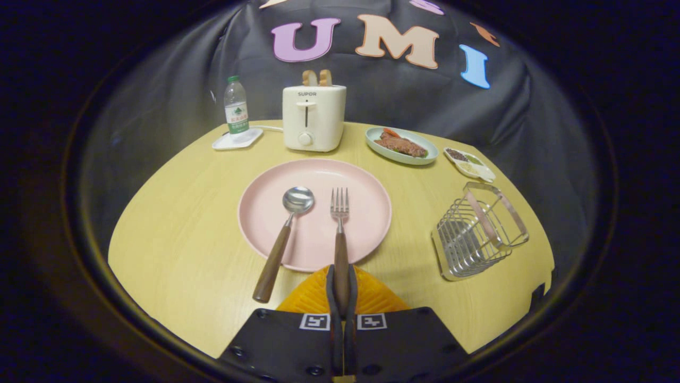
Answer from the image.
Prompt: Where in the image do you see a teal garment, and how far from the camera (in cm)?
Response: I don't see the teal garment anywhere in the frame.

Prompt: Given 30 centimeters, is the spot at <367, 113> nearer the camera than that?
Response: no

